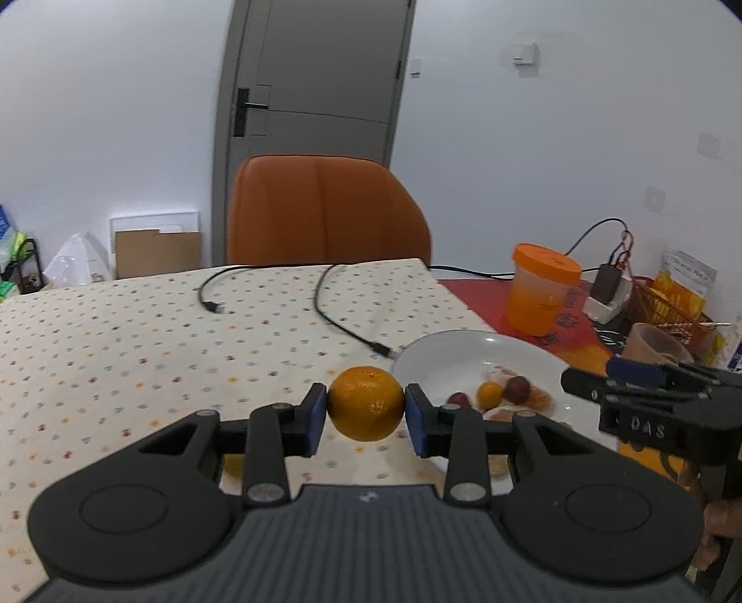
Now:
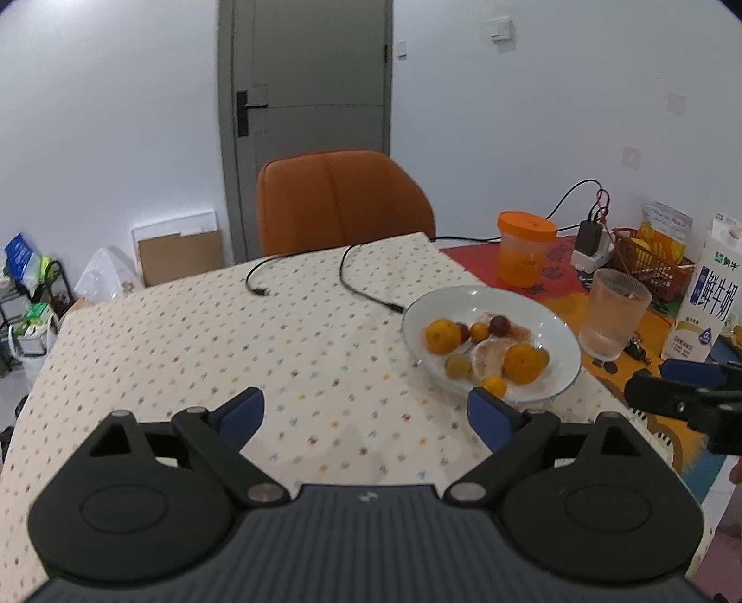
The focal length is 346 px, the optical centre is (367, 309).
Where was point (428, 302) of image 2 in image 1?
[428, 346]
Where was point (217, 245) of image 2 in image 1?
[196, 248]
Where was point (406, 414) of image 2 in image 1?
hidden
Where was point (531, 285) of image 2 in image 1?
[544, 334]
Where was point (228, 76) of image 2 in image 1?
[233, 71]
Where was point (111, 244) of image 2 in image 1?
[88, 231]
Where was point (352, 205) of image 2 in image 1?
[341, 219]
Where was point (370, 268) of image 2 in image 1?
[353, 293]
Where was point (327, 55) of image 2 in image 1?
[337, 63]
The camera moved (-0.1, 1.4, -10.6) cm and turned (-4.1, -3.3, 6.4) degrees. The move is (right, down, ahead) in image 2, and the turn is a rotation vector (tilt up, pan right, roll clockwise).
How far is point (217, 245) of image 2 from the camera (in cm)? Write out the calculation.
In image 1: (196, 248)
Lens distortion: too large to triangulate
Estimated depth ≈ 154.3 cm
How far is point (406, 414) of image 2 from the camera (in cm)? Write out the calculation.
In image 1: hidden, so can't triangulate
Estimated depth ≈ 30.5 cm
